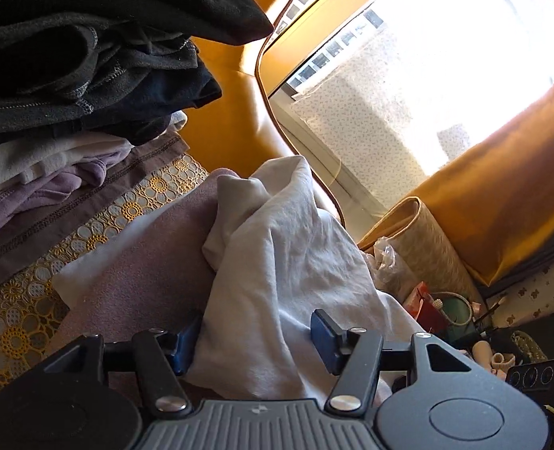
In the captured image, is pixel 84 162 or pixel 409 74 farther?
pixel 409 74

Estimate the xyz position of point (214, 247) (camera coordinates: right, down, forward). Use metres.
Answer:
(-0.038, 0.014, 0.180)

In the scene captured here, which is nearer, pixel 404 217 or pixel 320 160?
pixel 404 217

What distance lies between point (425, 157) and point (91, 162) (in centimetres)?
100.4

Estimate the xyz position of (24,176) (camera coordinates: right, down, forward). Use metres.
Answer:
(-0.166, -0.036, 0.143)

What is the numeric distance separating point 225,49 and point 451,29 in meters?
0.714

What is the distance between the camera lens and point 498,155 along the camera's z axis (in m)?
0.628

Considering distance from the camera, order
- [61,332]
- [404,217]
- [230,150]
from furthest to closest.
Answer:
[404,217] → [230,150] → [61,332]

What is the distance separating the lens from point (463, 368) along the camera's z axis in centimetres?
6.9

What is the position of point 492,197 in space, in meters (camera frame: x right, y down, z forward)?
(0.609, -0.087, 0.680)

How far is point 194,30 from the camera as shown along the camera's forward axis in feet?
0.482

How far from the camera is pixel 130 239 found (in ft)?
0.595

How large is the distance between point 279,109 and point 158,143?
216.8cm

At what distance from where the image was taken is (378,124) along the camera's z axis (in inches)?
37.40

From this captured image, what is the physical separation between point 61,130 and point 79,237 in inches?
3.54

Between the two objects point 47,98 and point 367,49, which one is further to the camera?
point 367,49

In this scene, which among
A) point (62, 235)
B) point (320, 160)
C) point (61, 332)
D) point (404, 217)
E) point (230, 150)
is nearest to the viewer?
point (61, 332)

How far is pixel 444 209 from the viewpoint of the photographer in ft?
2.540

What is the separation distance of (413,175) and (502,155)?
1.354 feet

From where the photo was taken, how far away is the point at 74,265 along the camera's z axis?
0.157 m

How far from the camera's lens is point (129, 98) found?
16.7 centimetres

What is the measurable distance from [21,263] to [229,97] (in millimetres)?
542

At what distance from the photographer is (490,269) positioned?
0.800m
